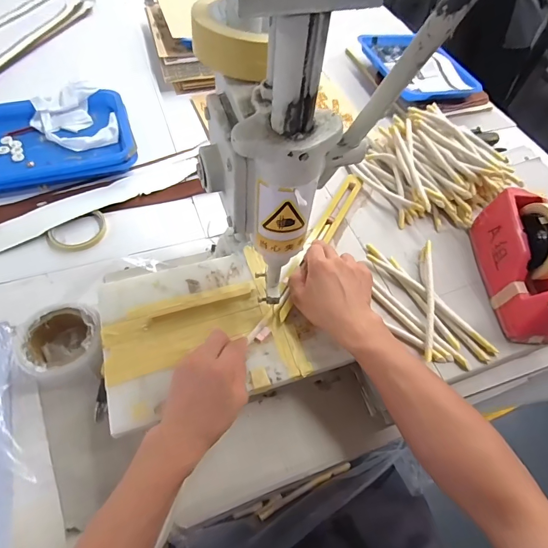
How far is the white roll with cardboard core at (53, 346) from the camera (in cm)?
49.0
